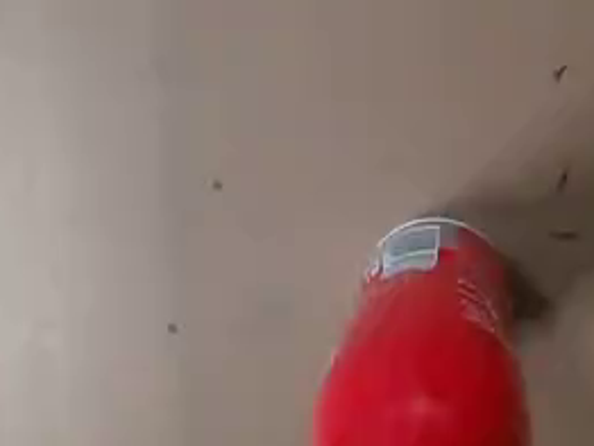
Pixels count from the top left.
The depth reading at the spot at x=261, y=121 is 29.9 centimeters.
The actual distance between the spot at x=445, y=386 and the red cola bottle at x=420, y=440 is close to 1.6 centimeters.
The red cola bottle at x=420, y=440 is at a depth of 17.0 centimeters.
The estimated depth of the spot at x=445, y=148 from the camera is 28.9 centimeters.
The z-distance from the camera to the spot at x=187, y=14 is 29.5 centimeters.
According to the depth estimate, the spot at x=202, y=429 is 33.3 centimeters from the camera.
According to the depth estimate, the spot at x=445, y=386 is 18.1 centimeters from the camera.
